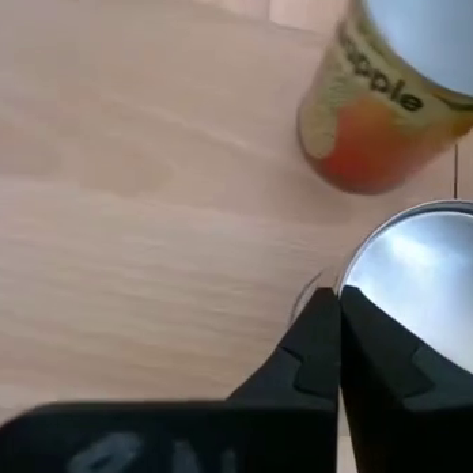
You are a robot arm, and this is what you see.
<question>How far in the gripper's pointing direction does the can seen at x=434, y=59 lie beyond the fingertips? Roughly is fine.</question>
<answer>4 centimetres</answer>
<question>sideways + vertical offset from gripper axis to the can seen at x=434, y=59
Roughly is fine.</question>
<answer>Right by 3 centimetres, then up by 6 centimetres</answer>
